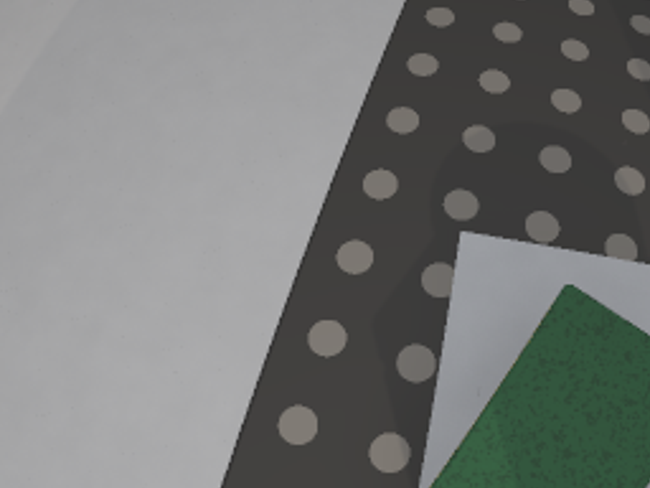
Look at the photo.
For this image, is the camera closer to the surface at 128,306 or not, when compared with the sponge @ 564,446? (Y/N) N.
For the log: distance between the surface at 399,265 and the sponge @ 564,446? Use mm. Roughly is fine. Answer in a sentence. The actual distance between the surface at 399,265 and the sponge @ 564,446 is close to 96 mm.
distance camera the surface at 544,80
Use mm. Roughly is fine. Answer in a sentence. Measured from the camera, the surface at 544,80 is 281 mm away.
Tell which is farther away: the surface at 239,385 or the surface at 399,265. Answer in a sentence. Of the surface at 239,385 and the surface at 399,265, the one with the larger depth is the surface at 239,385.
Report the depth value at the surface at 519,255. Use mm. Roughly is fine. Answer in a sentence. Looking through the camera, the surface at 519,255 is about 242 mm away.
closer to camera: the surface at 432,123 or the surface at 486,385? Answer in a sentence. In the comparison between the surface at 432,123 and the surface at 486,385, the closer to the camera is the surface at 486,385.
